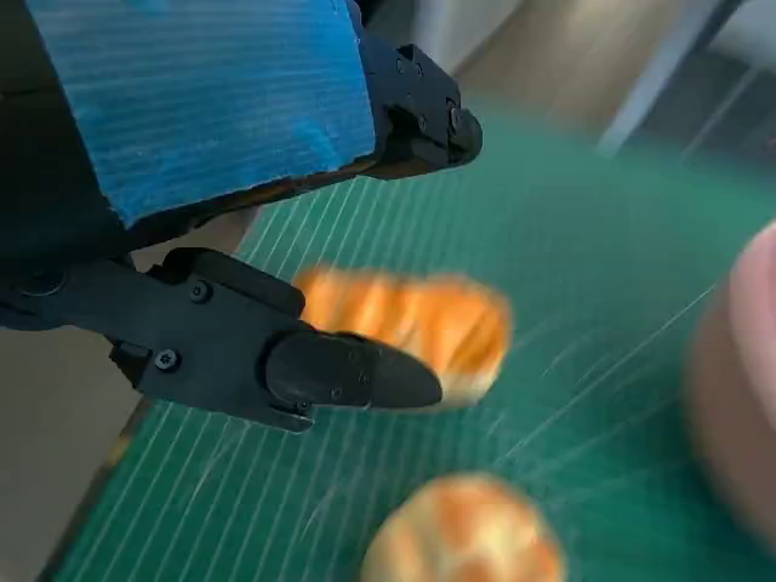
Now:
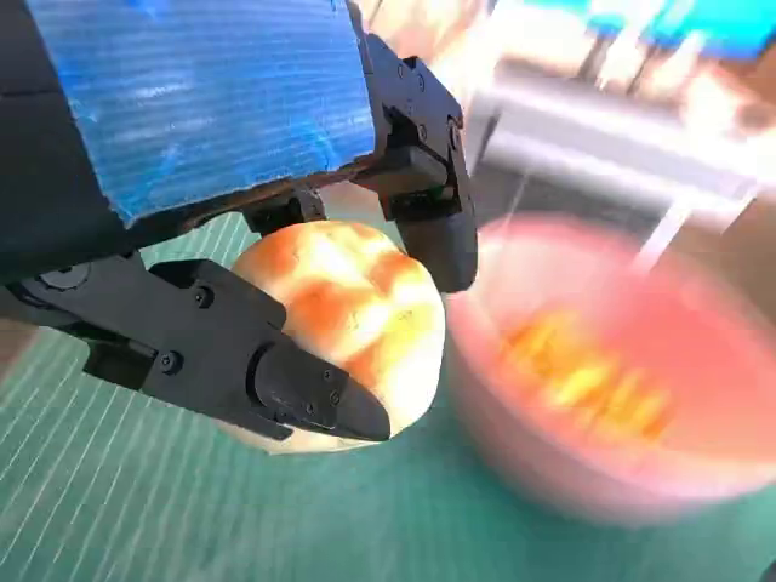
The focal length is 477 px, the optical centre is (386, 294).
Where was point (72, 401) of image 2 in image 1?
hidden
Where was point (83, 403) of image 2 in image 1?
hidden
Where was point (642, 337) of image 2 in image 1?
out of view
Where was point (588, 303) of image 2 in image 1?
out of view
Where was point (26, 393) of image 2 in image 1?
hidden
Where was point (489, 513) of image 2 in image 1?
[700, 554]
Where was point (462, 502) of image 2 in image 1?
[668, 533]
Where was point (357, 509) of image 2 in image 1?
[549, 515]
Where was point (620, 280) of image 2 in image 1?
out of view
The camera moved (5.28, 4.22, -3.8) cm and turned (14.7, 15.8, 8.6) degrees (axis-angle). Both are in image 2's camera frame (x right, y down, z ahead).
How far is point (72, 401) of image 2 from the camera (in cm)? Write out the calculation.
Match in image 1: hidden, so can't triangulate
Estimated depth ~ 25.8 cm
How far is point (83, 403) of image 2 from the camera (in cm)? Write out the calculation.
Match in image 1: hidden, so can't triangulate
Estimated depth ~ 25.9 cm
